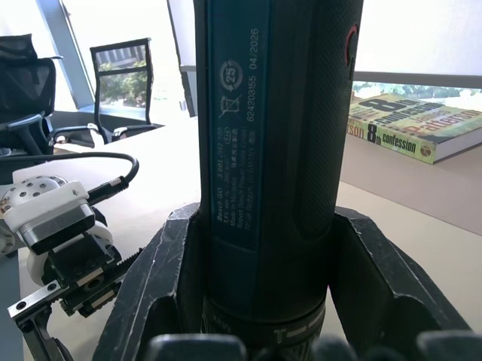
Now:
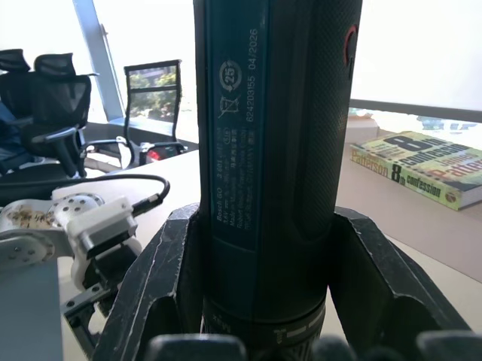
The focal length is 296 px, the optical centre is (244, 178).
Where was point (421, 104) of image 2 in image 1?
[396, 72]
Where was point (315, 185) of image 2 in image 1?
on the gripper
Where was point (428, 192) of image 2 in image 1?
[404, 149]
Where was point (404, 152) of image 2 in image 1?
[378, 112]
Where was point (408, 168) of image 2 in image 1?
[383, 126]
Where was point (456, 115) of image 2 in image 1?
[429, 81]
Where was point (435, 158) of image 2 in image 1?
[410, 116]
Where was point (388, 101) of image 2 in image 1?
[362, 68]
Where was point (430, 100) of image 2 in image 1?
[403, 65]
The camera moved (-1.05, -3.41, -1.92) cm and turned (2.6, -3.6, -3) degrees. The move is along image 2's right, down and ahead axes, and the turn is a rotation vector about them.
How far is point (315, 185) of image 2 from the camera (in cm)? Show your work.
In image 1: it moves with the camera, so can't triangulate
Depth by eye ~ 6.5 cm
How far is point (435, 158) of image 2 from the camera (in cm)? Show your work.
In image 1: (410, 116)
Lens distortion: small
Without the rotation = (410, 116) rotated by (-2.6, 3.6, 3) degrees = (437, 137)
Shift in y = 137 - 158 = -21 px
Pixels from centre = 137 - 178 = -41 px
Depth = (focal length * move down - pixels from centre * move ahead) / shift = (296 * (-3.41) - (-41) * (-1.92)) / (-21) = (-1009.36 - 78.72) / (-21) = -1088.08 / (-21) = 51.8 cm
